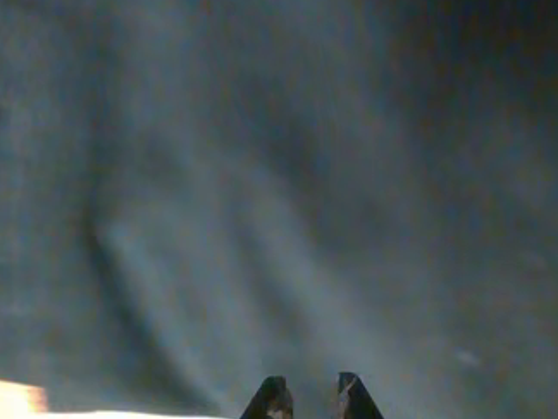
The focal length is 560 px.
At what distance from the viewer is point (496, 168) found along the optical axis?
6.50 inches

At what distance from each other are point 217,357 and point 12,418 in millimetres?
105

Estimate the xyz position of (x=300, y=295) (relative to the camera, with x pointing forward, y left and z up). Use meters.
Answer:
(0.195, -0.008, -0.030)

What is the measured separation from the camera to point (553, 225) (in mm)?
166

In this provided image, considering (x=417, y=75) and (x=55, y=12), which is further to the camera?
(x=55, y=12)

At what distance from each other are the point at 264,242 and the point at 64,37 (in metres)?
0.093

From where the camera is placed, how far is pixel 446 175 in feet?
0.555

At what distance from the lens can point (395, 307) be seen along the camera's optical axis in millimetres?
188

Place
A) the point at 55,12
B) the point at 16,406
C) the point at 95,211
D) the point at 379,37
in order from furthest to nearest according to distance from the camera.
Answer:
the point at 16,406 > the point at 95,211 > the point at 55,12 > the point at 379,37

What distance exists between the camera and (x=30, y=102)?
0.642 ft

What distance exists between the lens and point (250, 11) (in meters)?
0.168

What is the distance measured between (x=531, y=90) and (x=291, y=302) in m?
0.103

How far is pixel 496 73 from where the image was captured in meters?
0.157

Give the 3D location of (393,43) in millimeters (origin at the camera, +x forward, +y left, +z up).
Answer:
(161, -34, 48)

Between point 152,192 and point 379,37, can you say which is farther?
point 152,192

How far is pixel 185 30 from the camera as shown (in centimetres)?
17.5

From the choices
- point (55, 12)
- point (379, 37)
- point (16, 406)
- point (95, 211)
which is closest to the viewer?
point (379, 37)

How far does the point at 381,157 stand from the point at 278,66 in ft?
0.139

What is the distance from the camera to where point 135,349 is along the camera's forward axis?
219 millimetres

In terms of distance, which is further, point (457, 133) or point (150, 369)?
point (150, 369)

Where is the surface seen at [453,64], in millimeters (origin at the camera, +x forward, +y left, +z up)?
(159, -51, 42)

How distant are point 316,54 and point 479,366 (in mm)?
117

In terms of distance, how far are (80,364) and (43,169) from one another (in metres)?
0.081
